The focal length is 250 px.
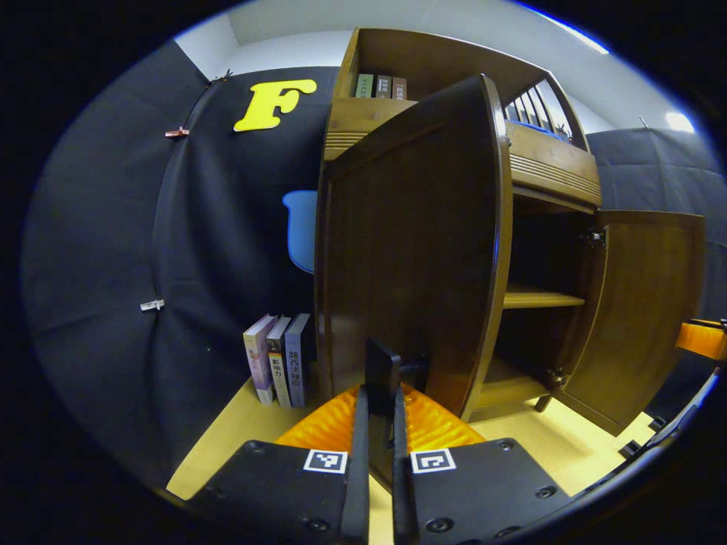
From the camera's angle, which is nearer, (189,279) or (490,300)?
(490,300)

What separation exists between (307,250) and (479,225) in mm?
702

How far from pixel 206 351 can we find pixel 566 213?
1.334 m

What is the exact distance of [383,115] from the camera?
0.316 metres

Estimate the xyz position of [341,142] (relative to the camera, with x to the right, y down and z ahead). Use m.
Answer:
(-0.036, -0.226, 0.322)

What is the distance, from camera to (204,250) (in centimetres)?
73.6

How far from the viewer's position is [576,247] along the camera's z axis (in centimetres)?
39.8

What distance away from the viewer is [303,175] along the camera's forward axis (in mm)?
735

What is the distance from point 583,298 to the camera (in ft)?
1.203

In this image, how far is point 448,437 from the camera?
6.9 cm

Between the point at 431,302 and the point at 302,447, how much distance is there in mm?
113

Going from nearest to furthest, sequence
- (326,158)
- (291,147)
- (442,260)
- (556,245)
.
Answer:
(442,260) < (326,158) < (556,245) < (291,147)

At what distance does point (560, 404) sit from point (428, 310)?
2.426 feet

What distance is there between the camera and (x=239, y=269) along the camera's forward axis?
2.522 ft

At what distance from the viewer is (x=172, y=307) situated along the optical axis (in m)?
0.702

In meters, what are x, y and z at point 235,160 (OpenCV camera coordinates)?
(-0.467, -0.455, 0.696)

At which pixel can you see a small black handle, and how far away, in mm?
[382,362], 116 mm

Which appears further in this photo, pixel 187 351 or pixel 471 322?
pixel 187 351
